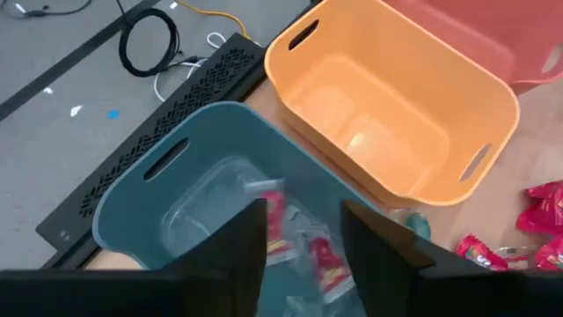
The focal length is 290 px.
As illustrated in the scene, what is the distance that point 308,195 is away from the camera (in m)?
0.254

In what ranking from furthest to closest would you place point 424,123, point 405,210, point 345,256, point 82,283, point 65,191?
point 65,191
point 424,123
point 405,210
point 345,256
point 82,283

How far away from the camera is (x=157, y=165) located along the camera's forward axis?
0.226m

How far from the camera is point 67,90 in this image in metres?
1.307

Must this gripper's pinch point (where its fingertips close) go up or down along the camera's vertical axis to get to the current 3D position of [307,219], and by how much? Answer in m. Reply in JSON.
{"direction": "down", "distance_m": 0.035}

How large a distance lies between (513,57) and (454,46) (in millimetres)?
74

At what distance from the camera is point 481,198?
0.959 feet

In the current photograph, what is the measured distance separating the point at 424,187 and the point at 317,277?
0.141 m

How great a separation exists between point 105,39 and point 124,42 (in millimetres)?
474

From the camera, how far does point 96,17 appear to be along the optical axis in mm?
1475

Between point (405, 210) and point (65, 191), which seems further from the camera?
point (65, 191)

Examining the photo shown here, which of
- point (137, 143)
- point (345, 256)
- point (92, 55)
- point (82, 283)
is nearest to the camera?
point (82, 283)

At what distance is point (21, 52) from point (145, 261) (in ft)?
5.760

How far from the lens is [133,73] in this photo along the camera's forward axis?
121.5 centimetres

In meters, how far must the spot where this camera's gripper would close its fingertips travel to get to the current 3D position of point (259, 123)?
0.129

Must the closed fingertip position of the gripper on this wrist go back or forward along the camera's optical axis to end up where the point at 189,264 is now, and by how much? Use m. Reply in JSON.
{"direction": "back", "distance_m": 0.051}

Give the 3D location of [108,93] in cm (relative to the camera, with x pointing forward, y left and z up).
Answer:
(131.0, 81.3, 31.4)

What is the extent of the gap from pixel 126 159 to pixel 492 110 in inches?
23.92

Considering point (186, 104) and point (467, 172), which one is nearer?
point (467, 172)

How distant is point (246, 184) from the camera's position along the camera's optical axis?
279 millimetres

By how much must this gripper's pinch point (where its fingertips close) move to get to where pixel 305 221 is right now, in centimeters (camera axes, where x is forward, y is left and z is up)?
(15.6, -1.0, -3.7)

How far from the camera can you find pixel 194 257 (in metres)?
0.062

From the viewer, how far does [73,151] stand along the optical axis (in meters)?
1.202

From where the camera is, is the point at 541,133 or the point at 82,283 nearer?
the point at 82,283

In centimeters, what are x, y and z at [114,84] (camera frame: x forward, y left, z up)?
(132.9, 79.5, 36.0)

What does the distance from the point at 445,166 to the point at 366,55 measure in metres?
0.150

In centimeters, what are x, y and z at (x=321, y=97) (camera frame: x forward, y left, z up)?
(32.1, -4.2, 7.2)
